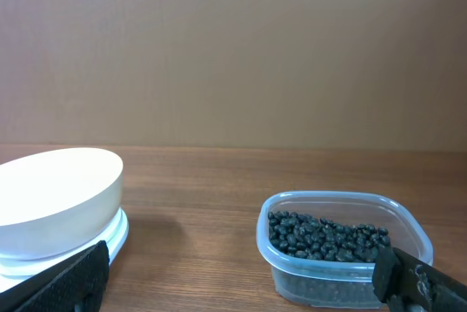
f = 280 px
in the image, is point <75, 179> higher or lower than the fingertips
higher
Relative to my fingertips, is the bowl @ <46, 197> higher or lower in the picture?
higher
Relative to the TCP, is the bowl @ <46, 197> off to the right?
no
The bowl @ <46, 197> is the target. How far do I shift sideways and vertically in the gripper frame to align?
left 271 mm; down 136 mm
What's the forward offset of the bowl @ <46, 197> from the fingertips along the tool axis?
around 246 mm
